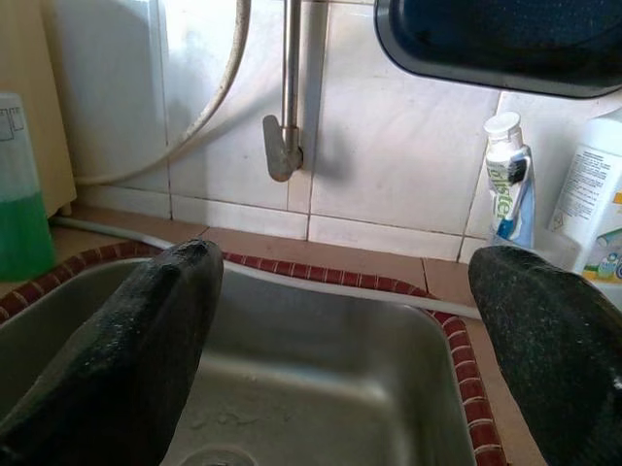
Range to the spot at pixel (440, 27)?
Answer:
About 0.367 metres
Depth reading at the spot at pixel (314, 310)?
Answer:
About 0.441 metres
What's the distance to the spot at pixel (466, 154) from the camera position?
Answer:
About 0.445 metres
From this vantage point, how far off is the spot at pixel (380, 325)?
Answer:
About 0.424 metres
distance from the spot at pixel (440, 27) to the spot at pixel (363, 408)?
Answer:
About 0.414 metres
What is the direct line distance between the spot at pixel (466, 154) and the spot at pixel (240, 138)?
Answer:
About 0.269 metres
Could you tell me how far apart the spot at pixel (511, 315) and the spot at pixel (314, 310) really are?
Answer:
About 0.370 metres
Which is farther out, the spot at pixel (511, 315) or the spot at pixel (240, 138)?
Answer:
The spot at pixel (240, 138)
